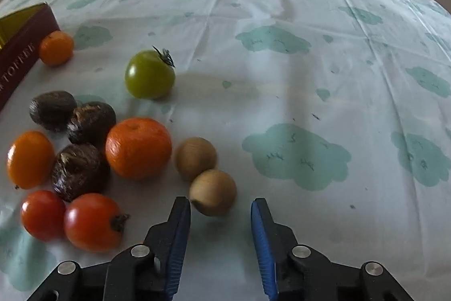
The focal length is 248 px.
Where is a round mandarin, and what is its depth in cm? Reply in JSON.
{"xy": [138, 147], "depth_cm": 12.5}
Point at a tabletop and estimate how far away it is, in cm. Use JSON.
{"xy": [358, 68], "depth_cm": 19.8}
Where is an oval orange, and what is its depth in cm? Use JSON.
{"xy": [29, 158], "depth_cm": 12.6}
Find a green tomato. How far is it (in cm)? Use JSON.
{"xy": [149, 75], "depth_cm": 16.0}
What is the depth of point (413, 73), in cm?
19.8
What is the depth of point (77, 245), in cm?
10.6
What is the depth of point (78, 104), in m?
0.185
